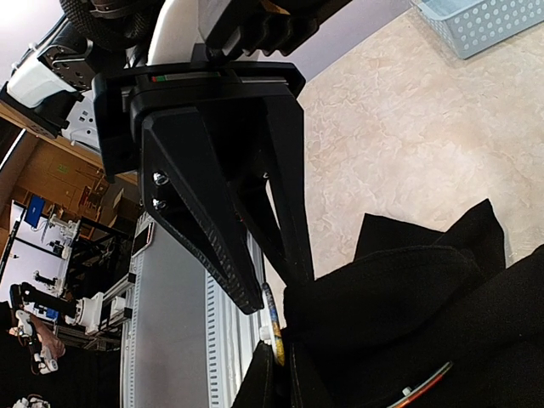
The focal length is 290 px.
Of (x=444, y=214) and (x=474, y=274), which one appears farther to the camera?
(x=444, y=214)

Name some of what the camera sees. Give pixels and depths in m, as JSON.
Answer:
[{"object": "light-blue perforated basket", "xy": [480, 25], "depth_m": 0.255}]

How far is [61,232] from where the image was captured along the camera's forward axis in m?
2.65

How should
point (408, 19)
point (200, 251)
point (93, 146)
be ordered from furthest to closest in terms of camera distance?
1. point (408, 19)
2. point (93, 146)
3. point (200, 251)

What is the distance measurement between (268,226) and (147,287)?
27.82 inches

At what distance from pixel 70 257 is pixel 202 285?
2.99 m

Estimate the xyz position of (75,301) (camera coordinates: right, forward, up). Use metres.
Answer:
(-0.721, 0.840, -0.352)

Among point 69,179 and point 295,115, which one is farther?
point 69,179

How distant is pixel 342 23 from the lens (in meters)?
0.49

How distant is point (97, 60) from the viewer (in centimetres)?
15.5

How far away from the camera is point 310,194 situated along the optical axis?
0.43 metres

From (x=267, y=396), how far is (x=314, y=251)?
1.044ft

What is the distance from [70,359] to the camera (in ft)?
2.22

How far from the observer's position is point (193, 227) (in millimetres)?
130

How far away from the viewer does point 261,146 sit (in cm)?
11.9

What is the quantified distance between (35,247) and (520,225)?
12.258ft

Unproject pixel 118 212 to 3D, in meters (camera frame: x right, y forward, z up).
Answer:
(-2.052, 3.451, -0.102)

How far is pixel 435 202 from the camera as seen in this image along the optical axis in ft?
0.93
